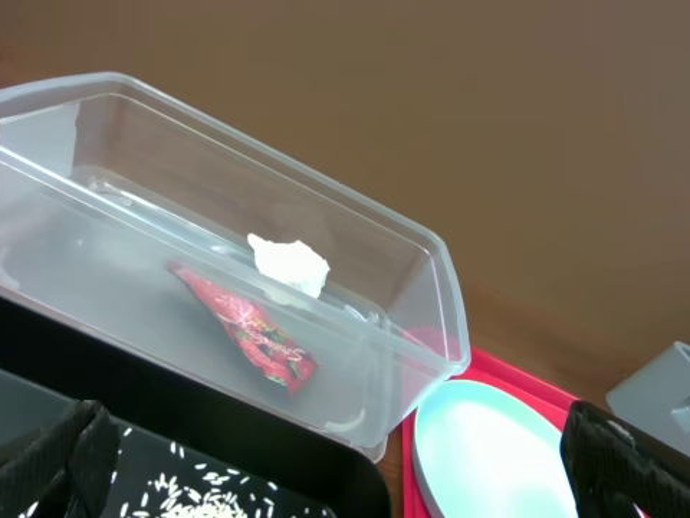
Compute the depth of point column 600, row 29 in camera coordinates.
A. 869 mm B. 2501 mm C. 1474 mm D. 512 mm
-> D
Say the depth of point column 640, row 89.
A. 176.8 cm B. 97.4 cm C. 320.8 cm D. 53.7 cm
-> D
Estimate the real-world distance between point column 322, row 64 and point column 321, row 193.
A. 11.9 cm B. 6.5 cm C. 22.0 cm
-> C
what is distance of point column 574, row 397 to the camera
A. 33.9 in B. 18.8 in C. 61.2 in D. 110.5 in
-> B
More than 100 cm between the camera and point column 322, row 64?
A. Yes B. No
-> B
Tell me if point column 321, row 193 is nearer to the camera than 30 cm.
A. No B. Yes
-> A
